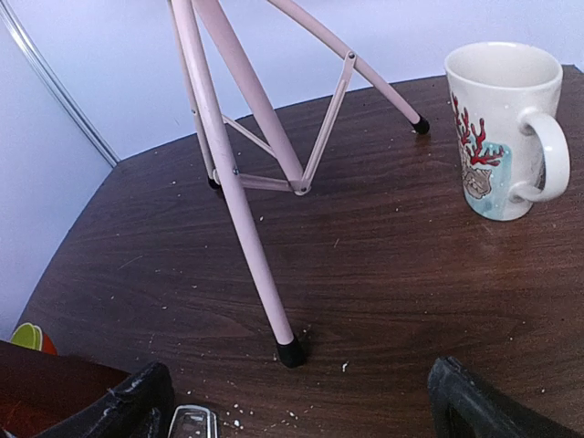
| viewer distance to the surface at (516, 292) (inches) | 7.8 |
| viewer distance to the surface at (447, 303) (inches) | 8.6 |
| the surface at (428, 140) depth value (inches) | 13.9 |
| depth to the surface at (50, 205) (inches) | 25.0 |
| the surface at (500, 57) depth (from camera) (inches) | 7.7 |
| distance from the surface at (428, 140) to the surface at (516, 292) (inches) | 8.6 |
